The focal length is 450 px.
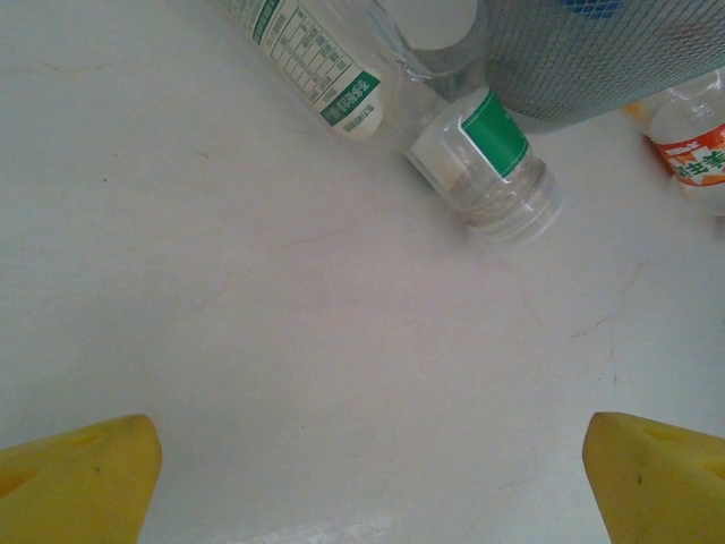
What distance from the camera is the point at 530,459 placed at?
0.220 meters

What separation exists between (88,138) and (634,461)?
0.565 ft

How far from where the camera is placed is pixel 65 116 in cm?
14.3

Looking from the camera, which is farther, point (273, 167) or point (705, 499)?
point (273, 167)

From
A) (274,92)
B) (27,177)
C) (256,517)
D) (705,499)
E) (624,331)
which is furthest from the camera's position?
(624,331)

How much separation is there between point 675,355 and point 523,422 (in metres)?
0.144

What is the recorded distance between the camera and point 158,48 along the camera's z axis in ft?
0.521

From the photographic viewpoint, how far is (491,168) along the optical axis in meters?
0.165

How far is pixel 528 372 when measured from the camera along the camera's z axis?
22.6 cm

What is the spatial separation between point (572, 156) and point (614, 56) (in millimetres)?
105

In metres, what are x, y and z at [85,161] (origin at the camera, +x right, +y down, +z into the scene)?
(-0.091, -0.036, 0.144)

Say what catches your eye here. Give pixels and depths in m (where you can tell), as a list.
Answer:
- green-band bottle (489, 156)
- white-and-green-label bottle (323, 68): 0.147 m

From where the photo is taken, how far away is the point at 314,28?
5.50 inches

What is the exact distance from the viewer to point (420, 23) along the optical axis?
0.212m

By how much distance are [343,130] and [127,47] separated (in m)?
0.081

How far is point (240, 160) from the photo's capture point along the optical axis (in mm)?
169

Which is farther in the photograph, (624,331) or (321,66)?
(624,331)

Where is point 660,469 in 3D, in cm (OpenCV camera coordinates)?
(4.7, 3.2, 7.0)
